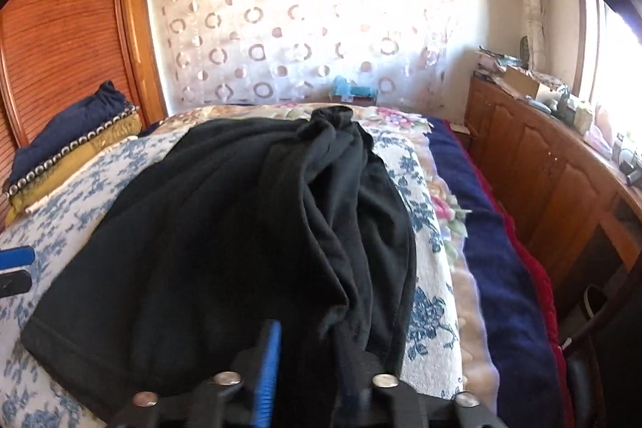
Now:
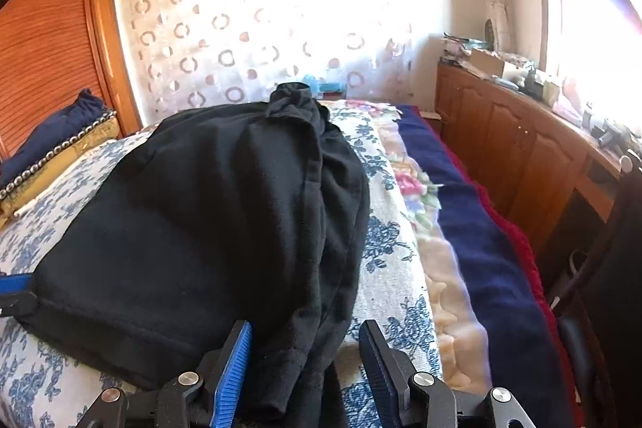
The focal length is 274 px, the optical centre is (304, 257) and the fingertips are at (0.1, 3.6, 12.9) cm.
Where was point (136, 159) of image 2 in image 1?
[158, 172]
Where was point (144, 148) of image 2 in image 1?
[167, 162]
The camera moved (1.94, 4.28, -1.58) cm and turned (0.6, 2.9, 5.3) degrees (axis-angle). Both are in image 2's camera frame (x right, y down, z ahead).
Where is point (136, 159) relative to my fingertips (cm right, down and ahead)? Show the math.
Same point in image 1: (158, 172)
Lens distortion: too large to triangulate
Depth by eye ≈ 21.2 cm
Right of the camera ≈ -15.9 cm
Down from the camera ≈ -9.4 cm
Offset = (right, down, depth) - fingertips = (-15.9, -9.4, 21.2) - (0.1, 3.6, 12.9) = (-16.0, -13.0, 8.3) cm
Between the fingers? no
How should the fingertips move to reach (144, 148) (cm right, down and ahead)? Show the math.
Same point in image 1: (167, 162)
Lens distortion: too large to triangulate
Depth by eye ≈ 22.0 cm
Right of the camera ≈ -15.8 cm
Down from the camera ≈ -10.7 cm
Offset = (right, down, depth) - fingertips = (-15.8, -10.7, 22.0) - (0.1, 3.6, 12.9) = (-15.9, -14.3, 9.1) cm
Between the fingers? no
